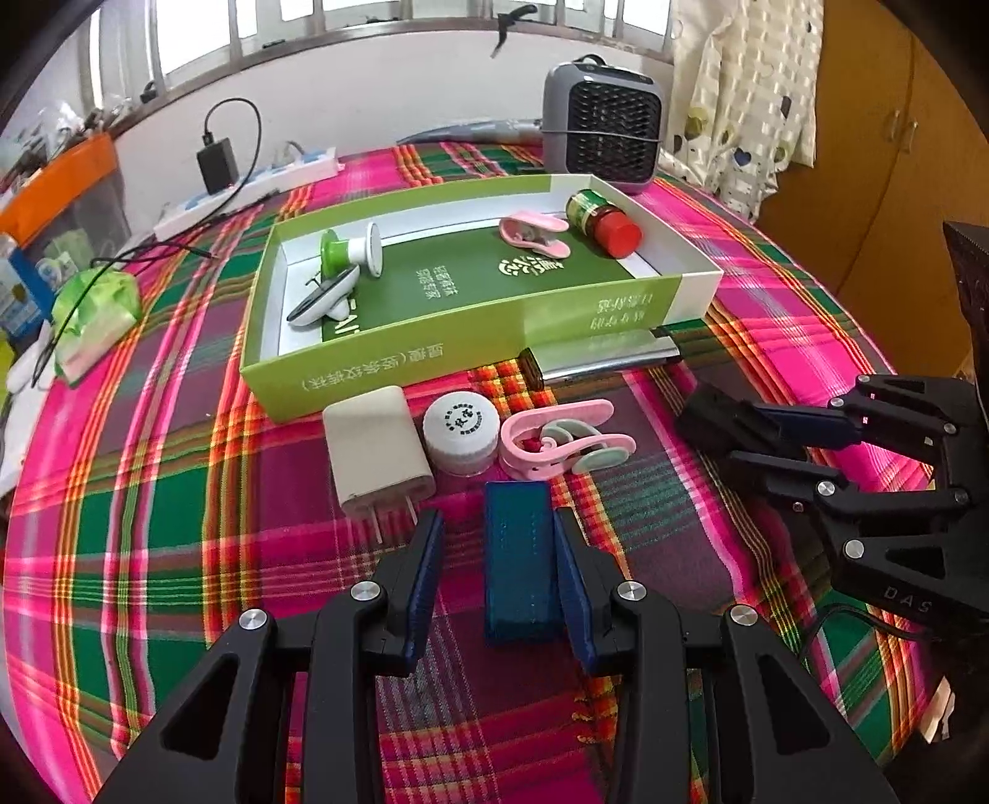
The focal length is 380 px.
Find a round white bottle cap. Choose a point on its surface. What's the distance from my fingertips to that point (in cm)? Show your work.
Where the fingertips would meet: pixel (492, 520), depth ≈ 13.1 cm
Round white bottle cap: pixel (461, 433), depth ≈ 12.7 cm
Forward = object depth − fingertip depth = 12.7 − 13.1 = -0.4 cm
Right of the fingertips ≈ -1.1 cm
Down from the fingertips ≈ -3.0 cm
Distance = √(forward² + right² + down²) = √((-0.4)² + (-1.1)² + (-3.0)²) = 3.2 cm
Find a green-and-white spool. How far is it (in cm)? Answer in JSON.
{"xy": [353, 251], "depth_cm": 18.9}
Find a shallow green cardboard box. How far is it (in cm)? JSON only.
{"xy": [396, 365], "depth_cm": 14.8}
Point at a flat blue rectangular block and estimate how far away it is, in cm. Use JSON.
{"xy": [520, 557], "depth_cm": 10.6}
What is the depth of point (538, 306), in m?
0.15
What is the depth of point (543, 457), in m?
0.12
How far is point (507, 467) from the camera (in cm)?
13.5
